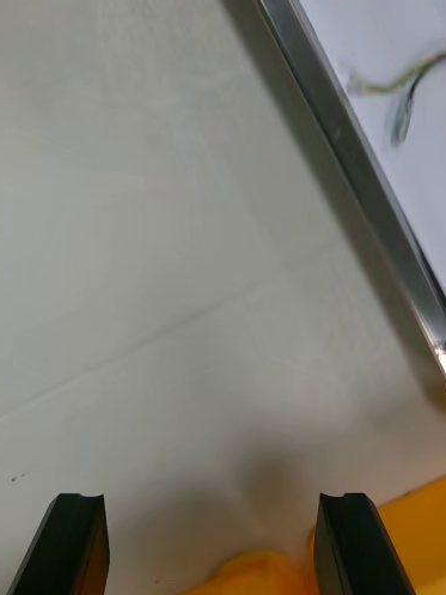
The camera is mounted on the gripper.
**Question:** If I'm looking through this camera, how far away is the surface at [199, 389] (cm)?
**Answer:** 25.1

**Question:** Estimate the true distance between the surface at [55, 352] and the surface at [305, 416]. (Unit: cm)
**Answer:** 13.6

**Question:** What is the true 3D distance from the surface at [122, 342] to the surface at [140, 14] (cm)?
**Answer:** 15.1

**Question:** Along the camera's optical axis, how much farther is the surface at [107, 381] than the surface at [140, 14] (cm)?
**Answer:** 5.3

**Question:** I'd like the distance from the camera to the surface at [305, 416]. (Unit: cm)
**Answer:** 26.0

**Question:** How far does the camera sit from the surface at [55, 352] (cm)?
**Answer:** 23.9

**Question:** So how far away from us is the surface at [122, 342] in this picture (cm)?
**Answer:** 24.0

